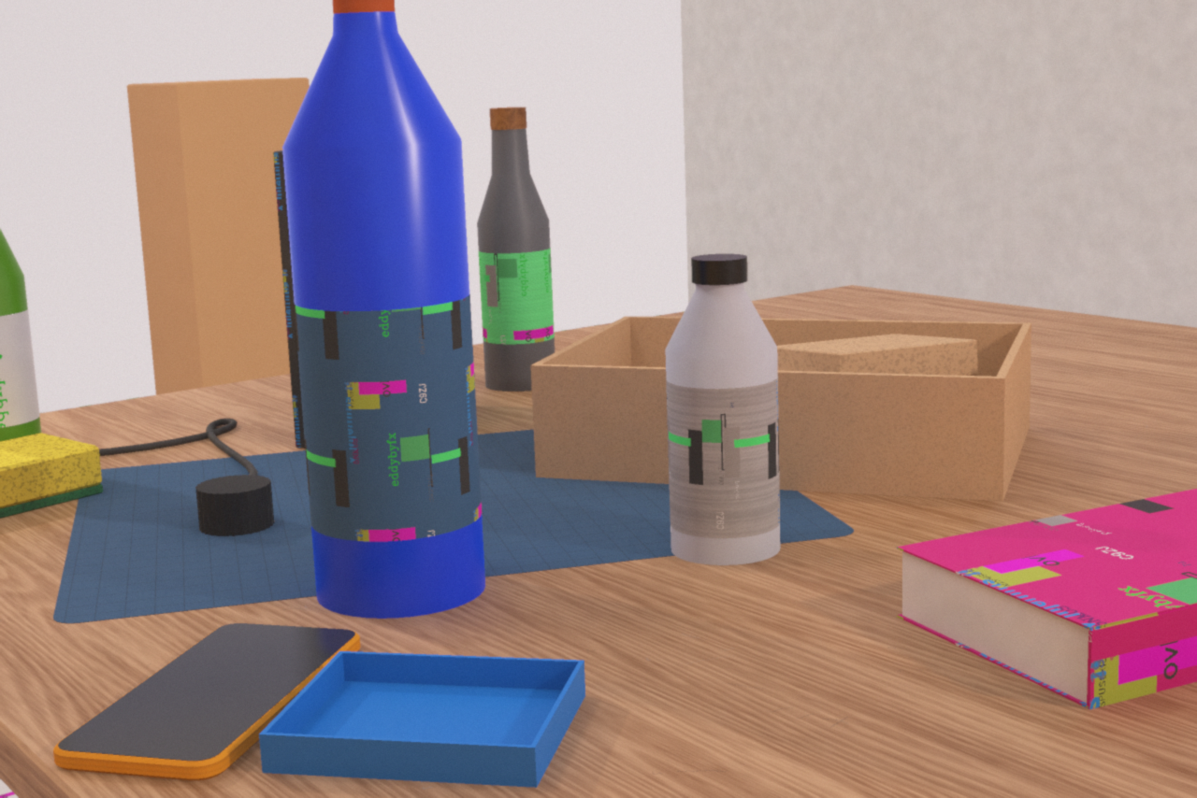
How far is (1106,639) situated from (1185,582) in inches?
2.75

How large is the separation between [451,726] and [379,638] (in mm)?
125

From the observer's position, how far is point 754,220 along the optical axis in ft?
20.322

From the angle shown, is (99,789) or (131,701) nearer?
(99,789)

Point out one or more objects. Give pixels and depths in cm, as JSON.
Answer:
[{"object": "tray", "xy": [427, 713], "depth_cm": 69.1}]

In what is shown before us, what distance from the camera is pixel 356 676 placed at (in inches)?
28.71

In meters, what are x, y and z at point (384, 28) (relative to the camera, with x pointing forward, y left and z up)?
(0.792, 0.103, 0.179)

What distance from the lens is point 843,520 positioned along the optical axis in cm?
95.8

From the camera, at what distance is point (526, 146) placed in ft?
4.409

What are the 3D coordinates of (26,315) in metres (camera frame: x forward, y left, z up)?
(1.119, 0.389, 0.057)

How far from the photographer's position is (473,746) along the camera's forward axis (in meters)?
0.626

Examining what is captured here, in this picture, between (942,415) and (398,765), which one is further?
(942,415)

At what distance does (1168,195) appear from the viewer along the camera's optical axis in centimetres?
458.4

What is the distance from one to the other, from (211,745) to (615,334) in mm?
613

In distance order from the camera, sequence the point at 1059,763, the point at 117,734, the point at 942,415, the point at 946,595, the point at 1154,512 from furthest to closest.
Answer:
the point at 942,415
the point at 1154,512
the point at 946,595
the point at 117,734
the point at 1059,763

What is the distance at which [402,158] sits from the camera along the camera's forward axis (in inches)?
30.57

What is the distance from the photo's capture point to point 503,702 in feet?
2.297

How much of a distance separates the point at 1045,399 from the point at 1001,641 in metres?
0.565
